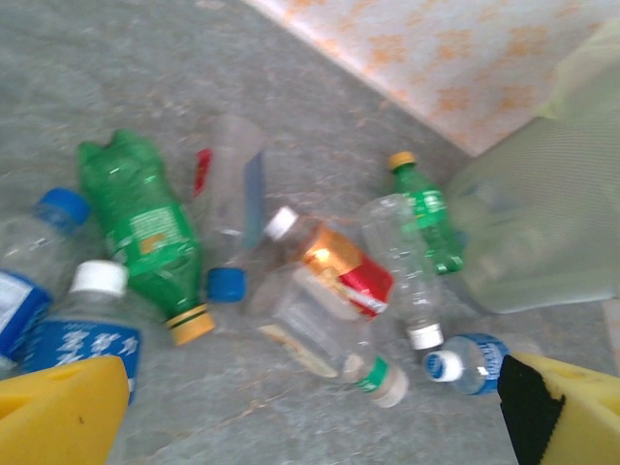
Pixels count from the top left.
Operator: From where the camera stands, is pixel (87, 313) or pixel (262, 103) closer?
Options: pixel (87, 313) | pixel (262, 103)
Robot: pixel (87, 313)
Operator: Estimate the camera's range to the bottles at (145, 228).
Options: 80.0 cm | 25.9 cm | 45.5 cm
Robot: 25.9 cm
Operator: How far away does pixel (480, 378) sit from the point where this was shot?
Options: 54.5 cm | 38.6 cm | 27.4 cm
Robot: 38.6 cm
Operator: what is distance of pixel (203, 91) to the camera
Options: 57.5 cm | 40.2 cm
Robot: 40.2 cm
